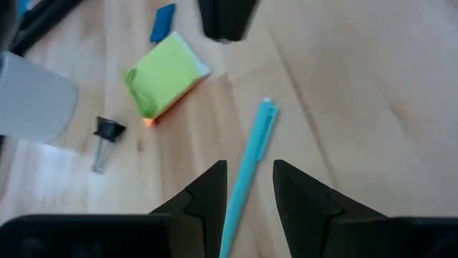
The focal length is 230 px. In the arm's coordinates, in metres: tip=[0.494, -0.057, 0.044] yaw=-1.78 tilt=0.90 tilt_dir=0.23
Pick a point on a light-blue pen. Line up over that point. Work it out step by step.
Light-blue pen: pixel (250, 158)
Going straight down, the gripper lands at: (279, 187)
Gap right in the picture: about -0.017 m
Gap up in the picture: about 0.021 m
Picture right, in the arm's axes = (cos(yaw), sin(yaw)) = (cos(-1.78), sin(-1.78)) = (-0.208, -0.978)
Picture up, in the arm's axes = (-sin(yaw), cos(yaw)) = (0.978, -0.208)
Move = gap right * picture right + gap up * picture up = -0.017 * (-0.208, -0.978) + 0.021 * (0.978, -0.208) = (0.024, 0.012) m
New position = tip + move = (0.494, -0.057) + (0.024, 0.012) = (0.518, -0.045) m
Length of the move = sqrt(0.024^2 + 0.012^2) = 0.027 m
Lined up before the move (within 0.02 m)? 0.027 >= 0.02, so no
